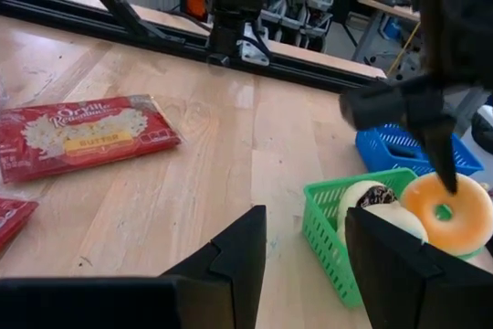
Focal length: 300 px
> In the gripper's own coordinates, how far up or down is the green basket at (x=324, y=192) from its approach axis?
Move 6.8 cm down.
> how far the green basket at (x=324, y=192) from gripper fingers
roughly 18.1 cm
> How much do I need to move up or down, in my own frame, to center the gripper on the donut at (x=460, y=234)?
Roughly 9.7 cm down.
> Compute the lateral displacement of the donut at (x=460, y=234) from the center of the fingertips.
Maybe 15.8 cm right.
